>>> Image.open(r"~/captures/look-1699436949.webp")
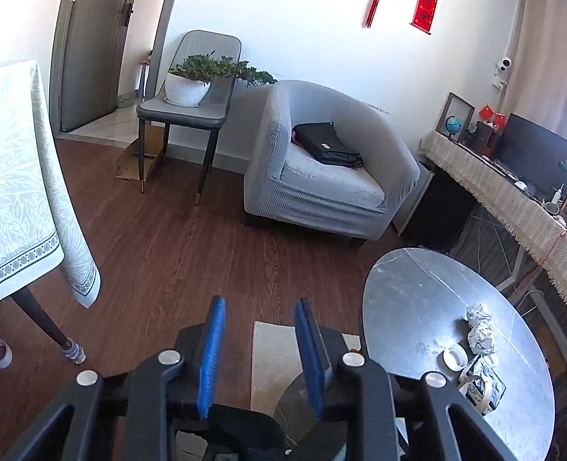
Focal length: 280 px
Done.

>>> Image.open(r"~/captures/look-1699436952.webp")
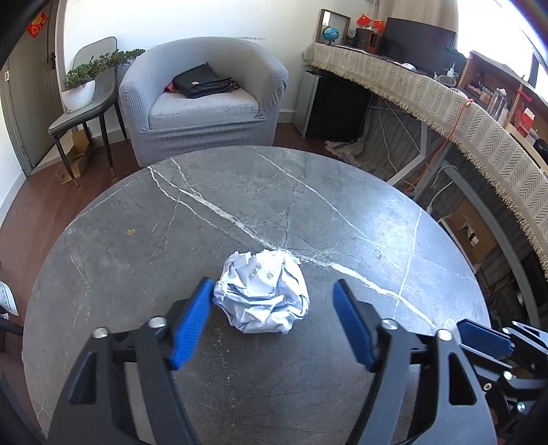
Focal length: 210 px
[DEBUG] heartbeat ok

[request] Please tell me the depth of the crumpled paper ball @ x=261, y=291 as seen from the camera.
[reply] 106 mm.
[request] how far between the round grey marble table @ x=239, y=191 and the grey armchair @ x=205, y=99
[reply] 826 mm.
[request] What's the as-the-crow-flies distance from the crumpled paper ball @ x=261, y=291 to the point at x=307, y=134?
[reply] 1448 mm.
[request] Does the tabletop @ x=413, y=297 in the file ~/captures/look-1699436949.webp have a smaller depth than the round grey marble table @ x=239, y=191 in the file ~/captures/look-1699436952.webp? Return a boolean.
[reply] False
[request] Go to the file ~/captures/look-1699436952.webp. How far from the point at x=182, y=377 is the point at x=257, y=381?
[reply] 45 mm.
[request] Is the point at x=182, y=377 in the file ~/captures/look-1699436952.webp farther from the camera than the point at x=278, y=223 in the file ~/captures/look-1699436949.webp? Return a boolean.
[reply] False
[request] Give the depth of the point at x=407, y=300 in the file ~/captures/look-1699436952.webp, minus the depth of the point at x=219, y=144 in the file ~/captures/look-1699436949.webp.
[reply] -1473 mm.
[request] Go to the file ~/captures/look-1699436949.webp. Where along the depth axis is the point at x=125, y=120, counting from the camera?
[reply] 1994 mm.
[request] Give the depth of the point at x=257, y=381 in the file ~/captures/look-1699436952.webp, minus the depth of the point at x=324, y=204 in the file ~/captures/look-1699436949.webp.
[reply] -1062 mm.
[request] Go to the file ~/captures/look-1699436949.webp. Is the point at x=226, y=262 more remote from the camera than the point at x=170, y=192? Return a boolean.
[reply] False
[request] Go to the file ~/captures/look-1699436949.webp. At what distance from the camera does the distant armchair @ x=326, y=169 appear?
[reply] 1181 mm.
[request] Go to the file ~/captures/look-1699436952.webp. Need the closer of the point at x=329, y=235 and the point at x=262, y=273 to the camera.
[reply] The point at x=262, y=273.
